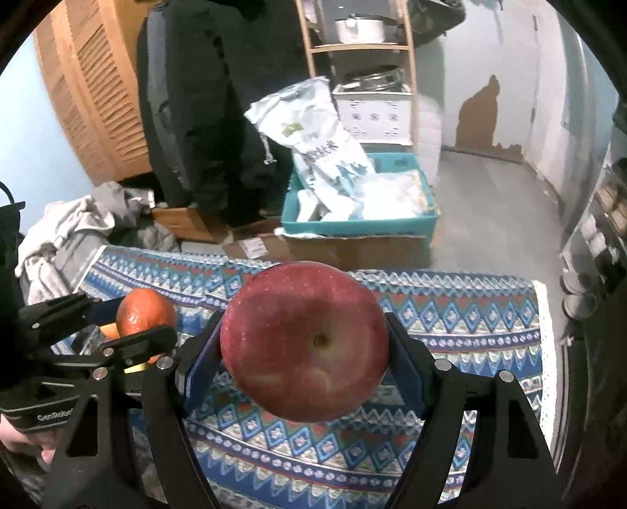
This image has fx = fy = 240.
**I want to know how far the red apple at (305,342) is from the spot at pixel (257,80). I need it in cm.**
Approx. 60.8 cm

**Find which of the red apple at (305,342) and the cloth at (451,313) lies farther from the camera.**
The cloth

**Who's farther from the camera here, the spot at pixel (328,225) or the spot at pixel (234,310)?**
The spot at pixel (328,225)

**Check whether the distance from the camera to the spot at pixel (203,350) exceeds 20 cm. Write 1 for yes and 0 for no.**
0

